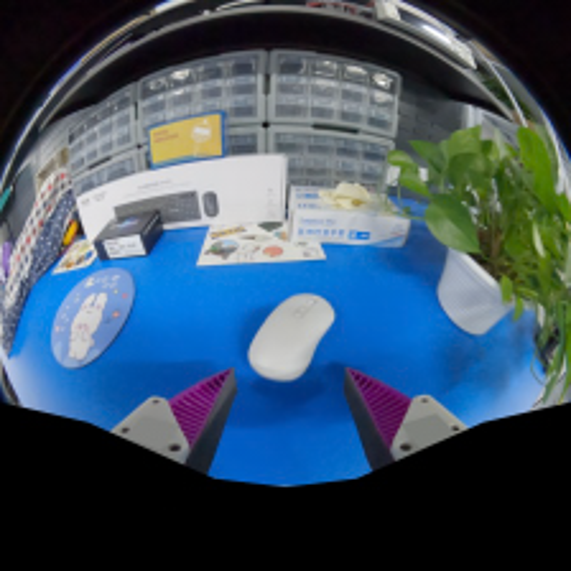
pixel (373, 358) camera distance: 22.8 cm
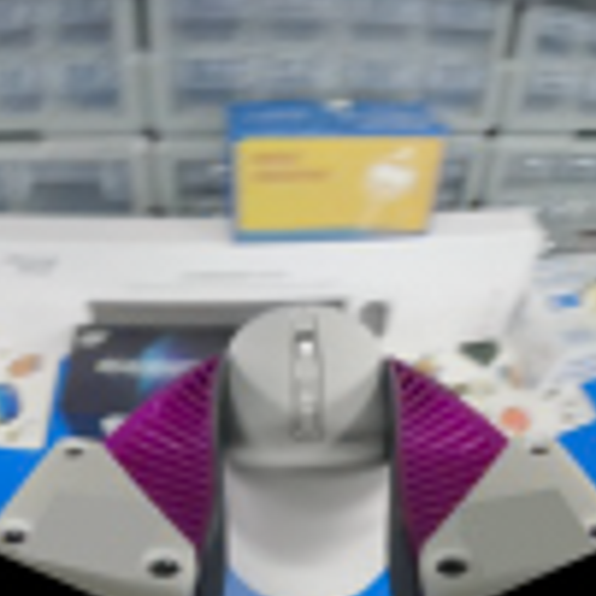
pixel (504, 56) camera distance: 35.6 cm
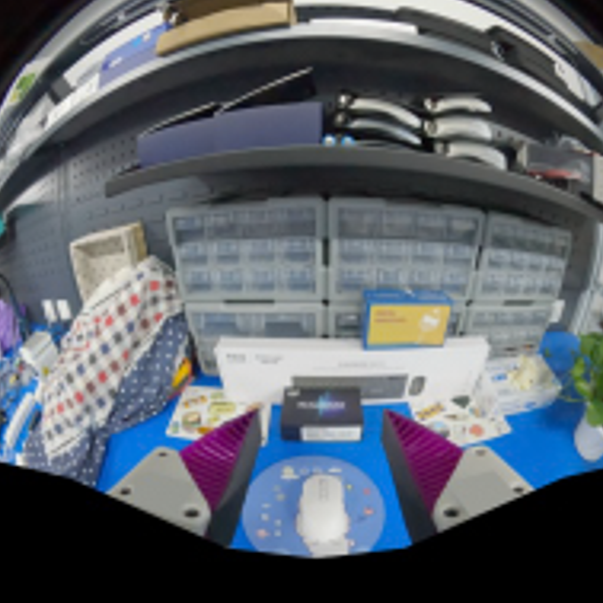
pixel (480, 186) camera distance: 51.2 cm
